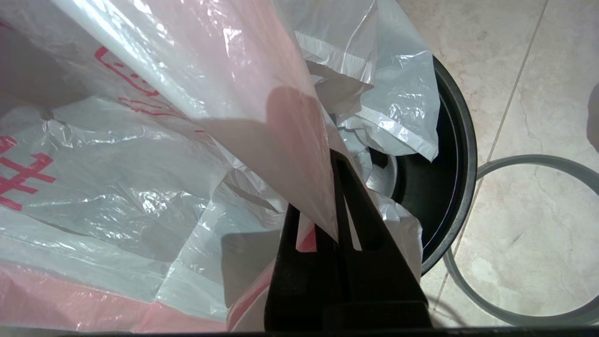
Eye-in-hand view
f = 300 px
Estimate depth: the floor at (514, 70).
The image puts the floor at (514, 70) at a depth of 0.453 meters.
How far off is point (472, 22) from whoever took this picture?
The estimated depth of point (472, 22) from the camera is 0.468 meters.
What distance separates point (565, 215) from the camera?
The estimated depth of point (565, 215) from the camera is 0.467 meters.
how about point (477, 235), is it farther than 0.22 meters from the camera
yes
